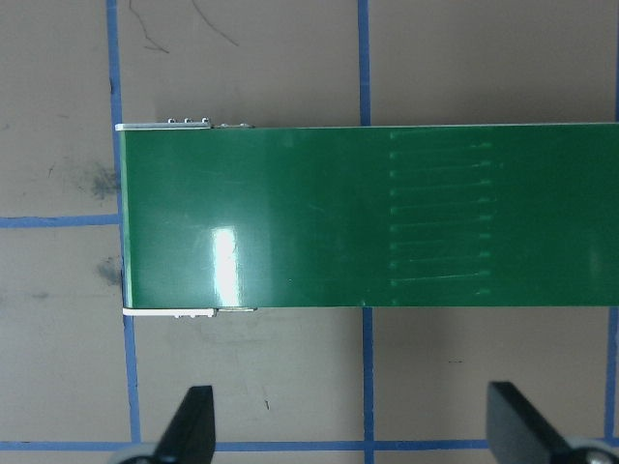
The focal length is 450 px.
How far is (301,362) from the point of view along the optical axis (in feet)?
1.486

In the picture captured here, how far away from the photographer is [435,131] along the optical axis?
366mm

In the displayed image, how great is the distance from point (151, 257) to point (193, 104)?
15.8 centimetres

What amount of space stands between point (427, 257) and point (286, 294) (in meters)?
0.123

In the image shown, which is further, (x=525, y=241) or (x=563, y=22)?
(x=563, y=22)

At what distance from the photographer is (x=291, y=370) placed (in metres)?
0.454

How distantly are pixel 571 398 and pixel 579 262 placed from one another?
166 mm

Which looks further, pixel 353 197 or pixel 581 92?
pixel 581 92

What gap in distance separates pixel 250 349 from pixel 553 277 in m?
0.289

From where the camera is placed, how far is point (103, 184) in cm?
44.5

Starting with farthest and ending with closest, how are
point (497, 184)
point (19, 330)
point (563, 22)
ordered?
point (19, 330), point (563, 22), point (497, 184)

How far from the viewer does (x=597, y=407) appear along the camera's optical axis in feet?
1.467

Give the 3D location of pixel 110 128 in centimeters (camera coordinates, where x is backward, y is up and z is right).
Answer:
(-44.1, 10.0, -20.2)

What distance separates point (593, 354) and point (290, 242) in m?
0.325

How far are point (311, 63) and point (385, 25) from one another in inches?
3.08

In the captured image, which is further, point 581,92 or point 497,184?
point 581,92

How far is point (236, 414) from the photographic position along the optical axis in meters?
0.459

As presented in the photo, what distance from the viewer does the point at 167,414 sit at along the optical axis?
462 mm

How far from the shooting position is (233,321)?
17.79 inches

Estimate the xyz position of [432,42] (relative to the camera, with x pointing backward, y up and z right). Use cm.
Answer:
(-42.6, 17.9, 11.2)

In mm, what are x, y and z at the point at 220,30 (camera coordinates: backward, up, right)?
(-431, 192, -92)

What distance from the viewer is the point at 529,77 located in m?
0.425

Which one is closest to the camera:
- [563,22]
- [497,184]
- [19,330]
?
[497,184]
